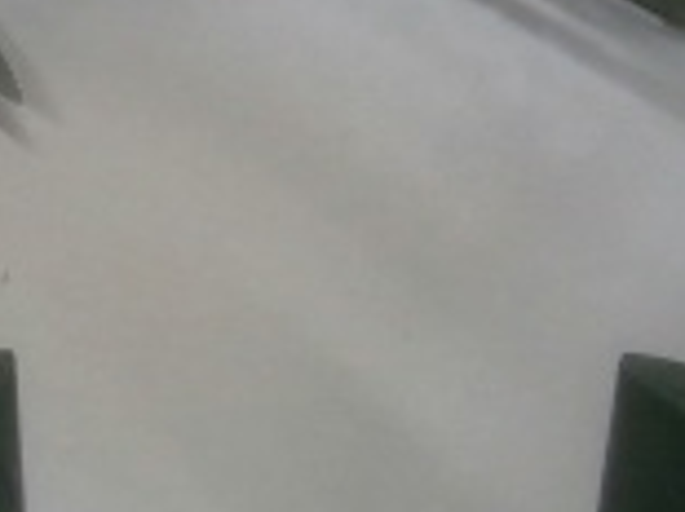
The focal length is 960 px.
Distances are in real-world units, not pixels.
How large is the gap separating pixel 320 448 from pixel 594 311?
6.9 centimetres

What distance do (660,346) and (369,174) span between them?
0.078 metres

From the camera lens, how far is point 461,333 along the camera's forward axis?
21.8 cm

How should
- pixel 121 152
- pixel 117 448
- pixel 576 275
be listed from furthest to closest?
pixel 121 152 > pixel 576 275 > pixel 117 448

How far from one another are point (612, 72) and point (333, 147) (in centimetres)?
7.3

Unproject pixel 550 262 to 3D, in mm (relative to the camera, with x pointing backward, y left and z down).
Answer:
(-227, -46, 2)

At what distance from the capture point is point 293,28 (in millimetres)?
268

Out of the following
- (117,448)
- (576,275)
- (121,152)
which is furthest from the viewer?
(121,152)

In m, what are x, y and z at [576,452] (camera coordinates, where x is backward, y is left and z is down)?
(-0.203, -0.048, 0.041)

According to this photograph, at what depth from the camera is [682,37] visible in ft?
0.864

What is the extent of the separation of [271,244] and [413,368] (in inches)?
1.81

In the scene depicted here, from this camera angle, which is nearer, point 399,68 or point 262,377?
point 262,377

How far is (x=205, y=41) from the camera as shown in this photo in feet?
0.873

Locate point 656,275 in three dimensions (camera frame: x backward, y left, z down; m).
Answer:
(-0.225, -0.069, 0.005)

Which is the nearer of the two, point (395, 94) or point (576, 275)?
point (576, 275)

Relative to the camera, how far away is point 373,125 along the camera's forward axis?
0.818 feet

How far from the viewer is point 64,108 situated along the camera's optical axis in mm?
254

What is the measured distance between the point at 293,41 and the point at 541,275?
9.4 cm

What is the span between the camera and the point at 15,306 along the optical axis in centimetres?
22.1

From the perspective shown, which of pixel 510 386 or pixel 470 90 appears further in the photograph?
pixel 470 90

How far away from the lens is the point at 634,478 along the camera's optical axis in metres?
0.096

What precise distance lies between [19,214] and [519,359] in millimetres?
126

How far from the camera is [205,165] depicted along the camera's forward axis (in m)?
0.243
